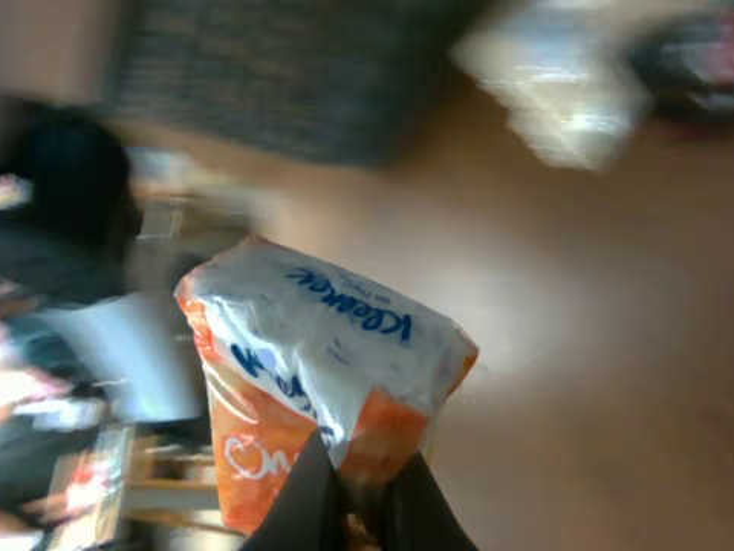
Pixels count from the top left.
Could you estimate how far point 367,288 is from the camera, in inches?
Approx. 4.0 inches.
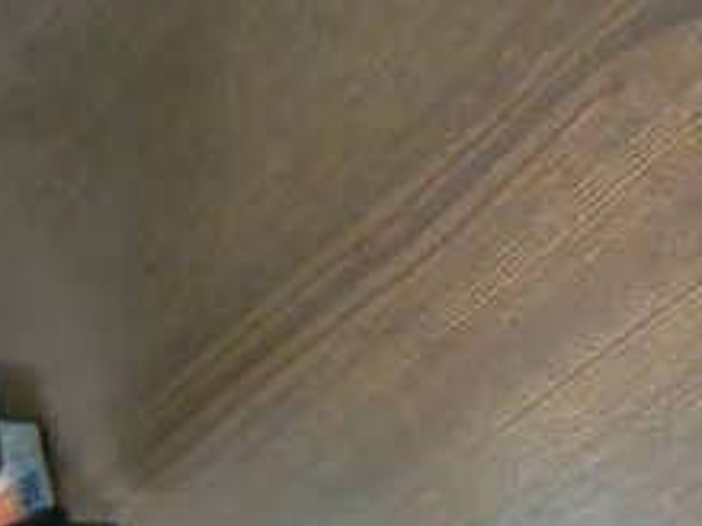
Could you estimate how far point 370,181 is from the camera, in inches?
Approx. 16.2 inches.
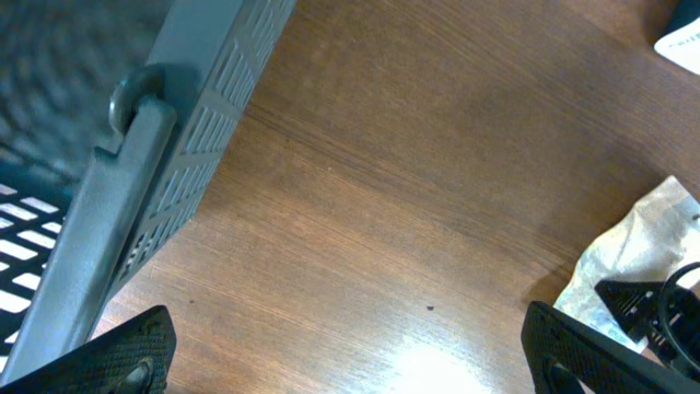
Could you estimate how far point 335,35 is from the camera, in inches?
Approx. 14.3 inches.
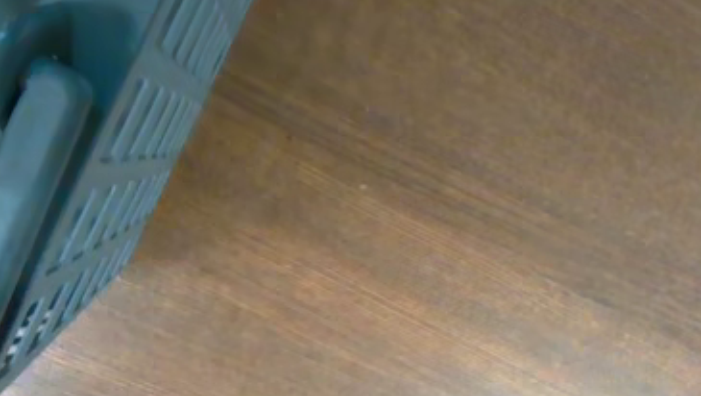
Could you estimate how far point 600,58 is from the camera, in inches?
Approx. 14.9 inches.
